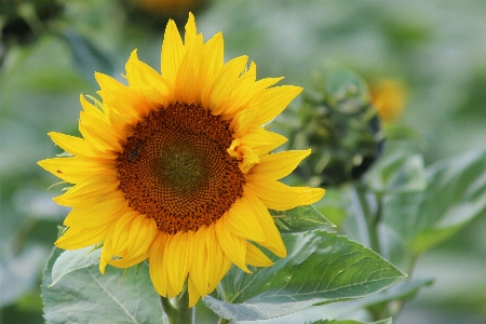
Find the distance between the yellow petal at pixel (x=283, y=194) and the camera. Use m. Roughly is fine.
0.78
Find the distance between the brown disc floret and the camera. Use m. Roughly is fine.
0.83
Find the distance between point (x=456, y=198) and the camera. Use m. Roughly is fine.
1.07
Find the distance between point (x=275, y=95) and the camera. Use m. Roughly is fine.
0.78
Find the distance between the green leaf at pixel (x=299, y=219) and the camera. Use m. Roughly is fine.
0.78
